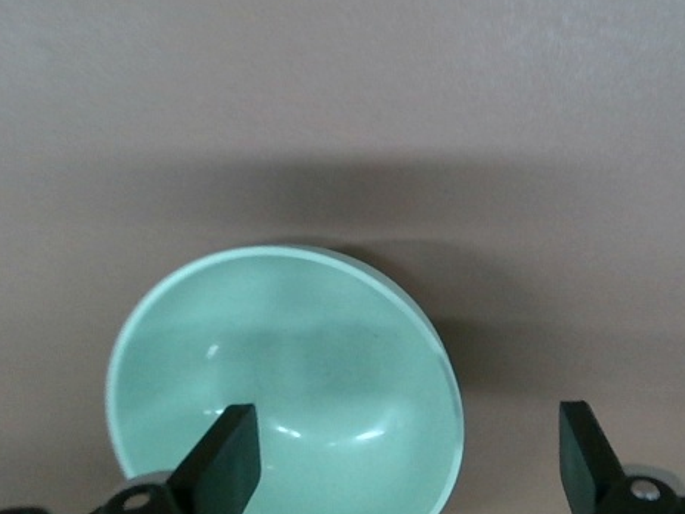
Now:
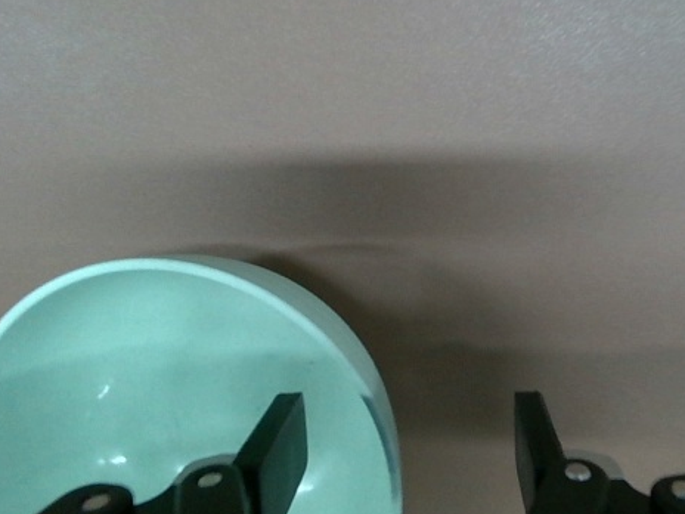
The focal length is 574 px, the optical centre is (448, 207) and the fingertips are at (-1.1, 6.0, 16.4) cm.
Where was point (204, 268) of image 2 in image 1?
[313, 253]
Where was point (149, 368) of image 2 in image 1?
[250, 333]
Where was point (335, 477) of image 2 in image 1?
[401, 424]
